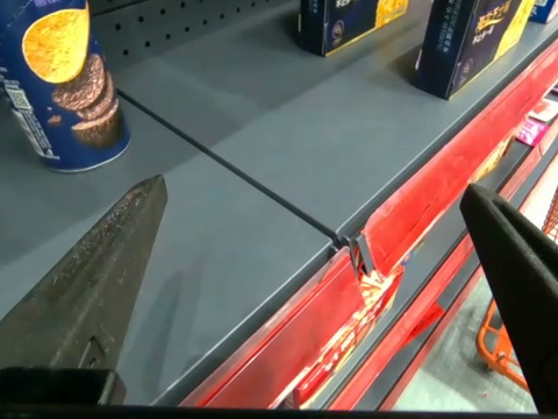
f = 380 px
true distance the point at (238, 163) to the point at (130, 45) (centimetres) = 18.0
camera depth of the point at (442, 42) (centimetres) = 31.8
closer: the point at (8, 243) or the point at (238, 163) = point at (8, 243)
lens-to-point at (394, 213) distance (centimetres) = 25.5
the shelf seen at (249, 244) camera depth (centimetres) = 22.9
